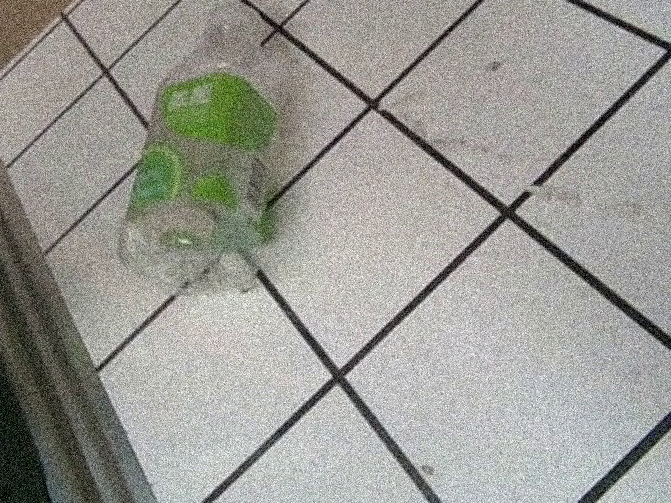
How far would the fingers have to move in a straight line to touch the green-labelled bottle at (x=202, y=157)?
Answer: 279 millimetres
